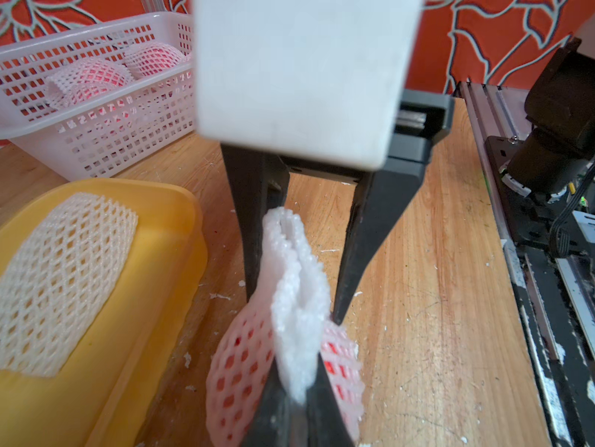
Input: Estimate how far from the lens the surface at (217, 292) is.
A: 24.2 centimetres
B: 47.4 centimetres
Output: A
Input: The surface at (464, 411) or the surface at (109, 269), which one's closer?
A: the surface at (464, 411)
B: the surface at (109, 269)
Output: A
Input: From this vantage point, how far off is the surface at (518, 82)?
A: 27.7 centimetres
B: 50.9 centimetres
Output: B
